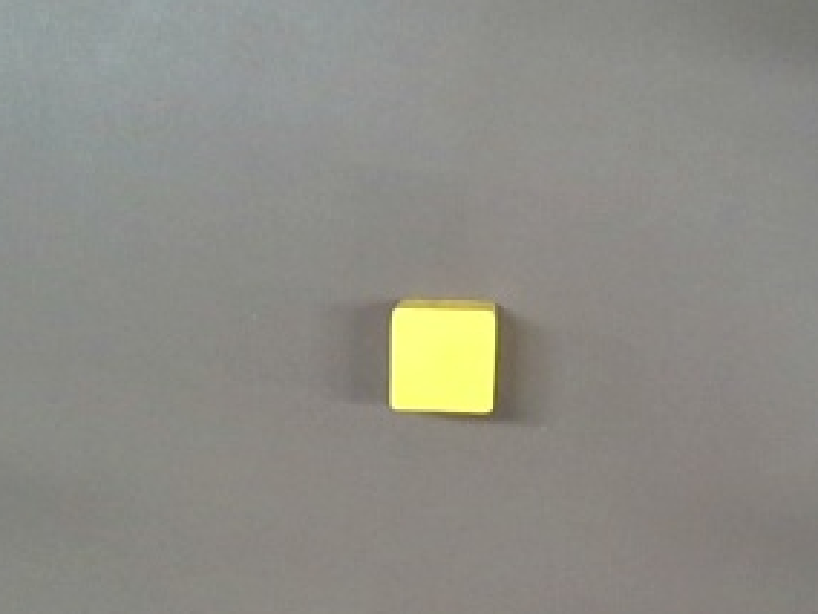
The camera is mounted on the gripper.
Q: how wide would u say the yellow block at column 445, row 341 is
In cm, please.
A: 5.1 centimetres
